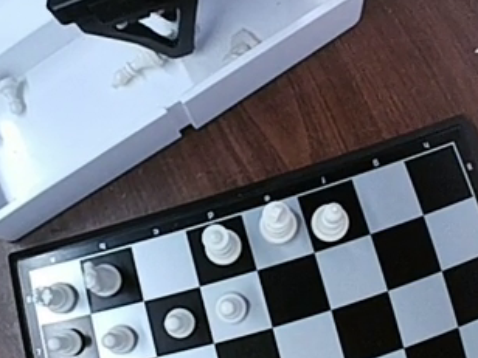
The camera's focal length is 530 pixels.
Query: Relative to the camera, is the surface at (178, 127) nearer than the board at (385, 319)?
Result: no
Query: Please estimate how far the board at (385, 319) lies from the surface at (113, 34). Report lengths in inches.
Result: around 8.3 in
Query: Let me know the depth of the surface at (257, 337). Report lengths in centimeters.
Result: around 26.7 cm
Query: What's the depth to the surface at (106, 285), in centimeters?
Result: around 26.7 cm
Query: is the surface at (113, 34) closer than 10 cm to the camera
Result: no
